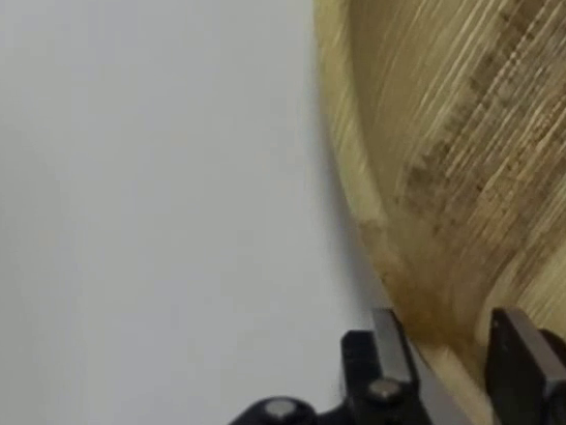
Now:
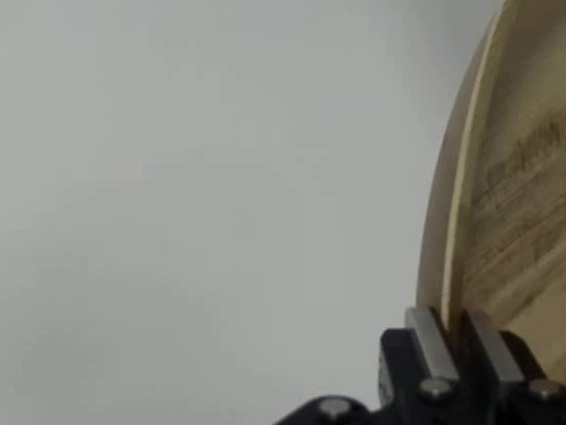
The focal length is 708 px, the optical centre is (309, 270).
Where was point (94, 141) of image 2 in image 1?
out of view
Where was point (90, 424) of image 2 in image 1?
out of view
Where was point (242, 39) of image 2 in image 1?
out of view
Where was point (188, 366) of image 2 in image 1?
out of view
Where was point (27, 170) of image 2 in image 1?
out of view
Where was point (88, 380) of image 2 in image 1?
out of view
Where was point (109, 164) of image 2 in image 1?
out of view
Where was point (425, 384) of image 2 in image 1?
on the gripper
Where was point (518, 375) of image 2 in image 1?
on the gripper
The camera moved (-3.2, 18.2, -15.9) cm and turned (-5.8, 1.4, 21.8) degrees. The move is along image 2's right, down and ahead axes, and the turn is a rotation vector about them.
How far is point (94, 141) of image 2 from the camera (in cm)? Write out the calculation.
Same point in image 1: out of view, so can't triangulate
Depth ≈ 31.1 cm
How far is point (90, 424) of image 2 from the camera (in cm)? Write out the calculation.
Same point in image 1: out of view, so can't triangulate
Depth ≈ 33.1 cm
